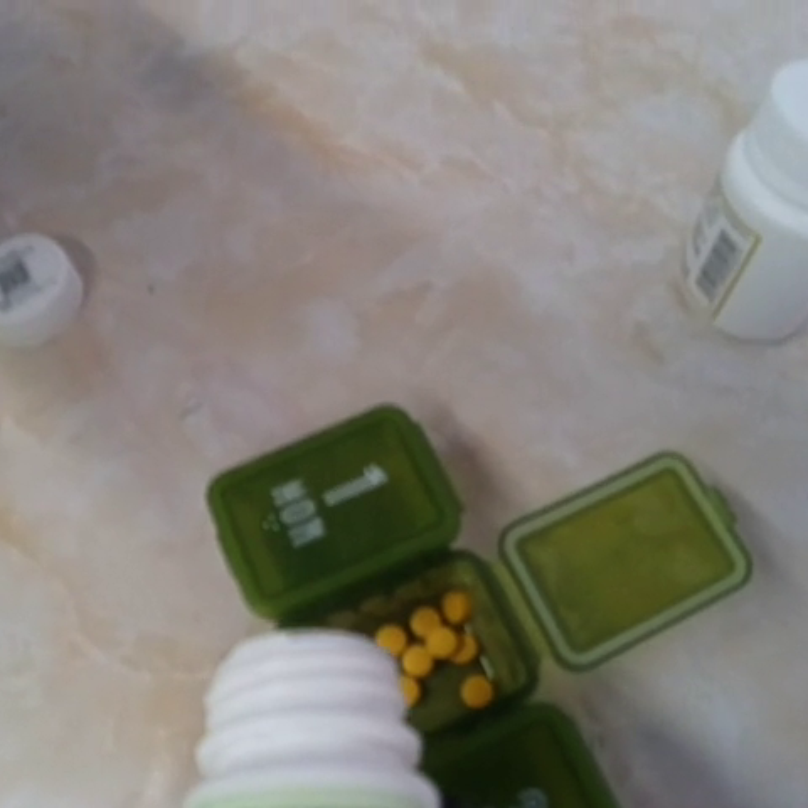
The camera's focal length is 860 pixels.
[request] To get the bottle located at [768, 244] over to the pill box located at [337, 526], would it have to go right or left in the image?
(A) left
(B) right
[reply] A
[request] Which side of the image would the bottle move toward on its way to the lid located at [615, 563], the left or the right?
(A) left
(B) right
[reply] A
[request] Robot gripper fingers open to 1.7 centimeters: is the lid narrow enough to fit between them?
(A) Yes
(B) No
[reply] B
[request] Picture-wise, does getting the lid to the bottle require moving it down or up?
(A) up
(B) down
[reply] A
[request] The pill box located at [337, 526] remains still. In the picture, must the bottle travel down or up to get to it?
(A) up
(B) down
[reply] B
